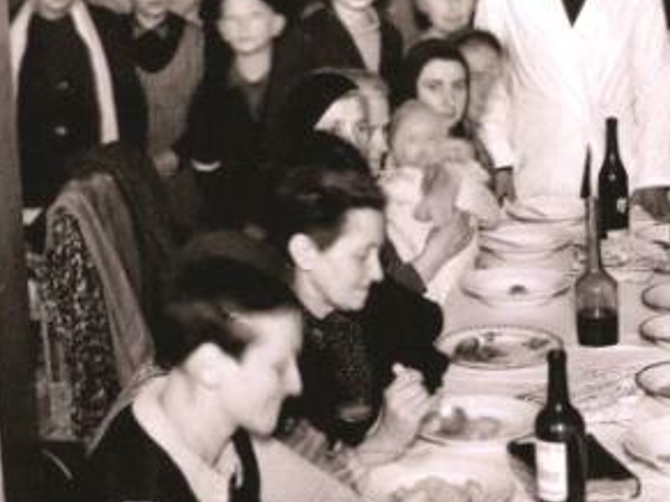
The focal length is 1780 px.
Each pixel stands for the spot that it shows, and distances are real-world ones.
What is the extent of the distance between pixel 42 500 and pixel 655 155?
10.5 ft

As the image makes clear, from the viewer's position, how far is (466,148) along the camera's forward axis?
5.31 meters

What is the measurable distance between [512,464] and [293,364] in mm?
678

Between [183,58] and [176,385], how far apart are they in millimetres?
3824

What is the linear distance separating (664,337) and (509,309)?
52 centimetres

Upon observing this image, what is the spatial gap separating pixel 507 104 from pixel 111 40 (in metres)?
1.41

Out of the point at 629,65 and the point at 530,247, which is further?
the point at 629,65

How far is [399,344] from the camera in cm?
399

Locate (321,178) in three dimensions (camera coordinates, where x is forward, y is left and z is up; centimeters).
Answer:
(336, 2, 14)

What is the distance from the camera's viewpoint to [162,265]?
482 cm

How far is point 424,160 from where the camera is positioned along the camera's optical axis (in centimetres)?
479

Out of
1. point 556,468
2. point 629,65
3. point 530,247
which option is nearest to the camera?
point 556,468

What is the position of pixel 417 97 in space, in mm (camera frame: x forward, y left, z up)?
(5265, -245, 452)

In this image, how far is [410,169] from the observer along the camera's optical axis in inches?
185

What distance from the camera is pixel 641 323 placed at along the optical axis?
4.26 meters

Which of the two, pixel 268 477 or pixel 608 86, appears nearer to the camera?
pixel 268 477

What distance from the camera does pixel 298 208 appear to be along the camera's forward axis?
336 cm

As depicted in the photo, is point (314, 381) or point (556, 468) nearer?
point (556, 468)

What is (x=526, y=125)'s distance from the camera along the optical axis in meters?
6.56

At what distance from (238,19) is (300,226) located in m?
2.52

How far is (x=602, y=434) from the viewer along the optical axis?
345 cm

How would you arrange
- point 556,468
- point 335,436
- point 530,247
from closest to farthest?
point 556,468 → point 335,436 → point 530,247

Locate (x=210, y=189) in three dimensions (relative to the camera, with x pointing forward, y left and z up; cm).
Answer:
(567, 38, 19)
